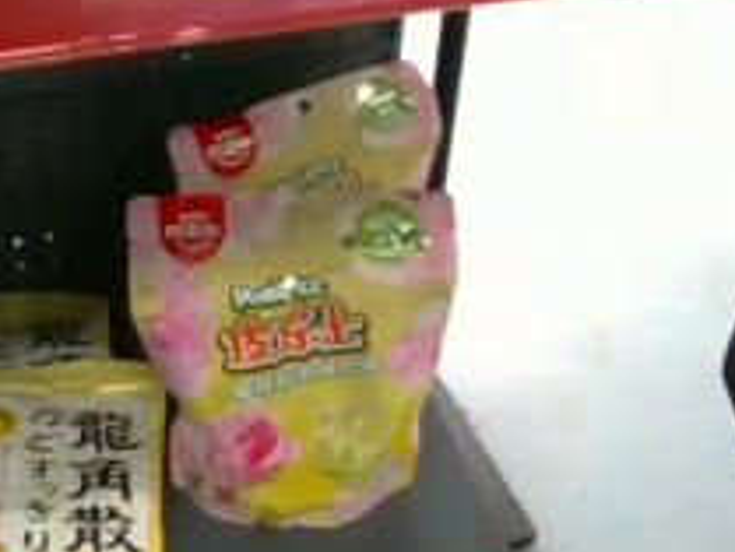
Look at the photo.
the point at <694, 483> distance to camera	1.57 metres
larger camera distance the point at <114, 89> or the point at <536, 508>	The point at <536, 508>
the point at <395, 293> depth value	0.63 metres
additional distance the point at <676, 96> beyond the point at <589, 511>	0.64 metres
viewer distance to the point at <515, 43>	2.21 metres
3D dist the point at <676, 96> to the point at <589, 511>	0.91 metres
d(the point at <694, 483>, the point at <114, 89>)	1.08 metres
